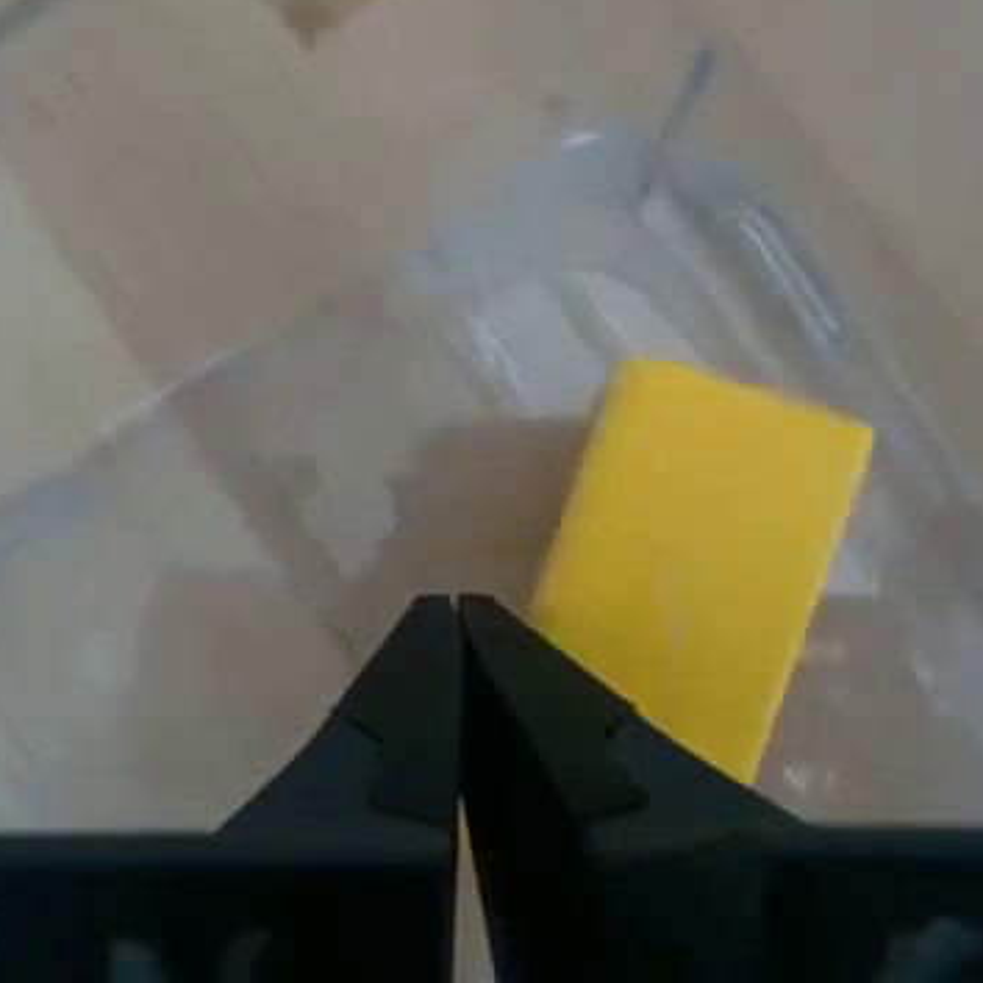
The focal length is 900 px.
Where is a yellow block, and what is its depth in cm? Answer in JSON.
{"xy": [712, 495], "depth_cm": 9.7}
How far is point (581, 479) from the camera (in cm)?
10.0
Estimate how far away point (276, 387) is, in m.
0.12
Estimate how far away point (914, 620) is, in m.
0.11
